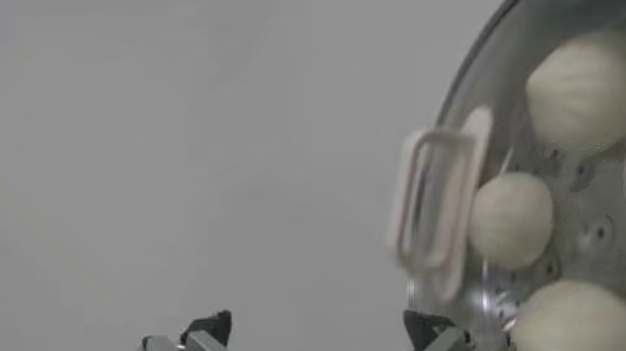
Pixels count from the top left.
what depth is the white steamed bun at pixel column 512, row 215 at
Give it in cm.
That's 33.5 cm.
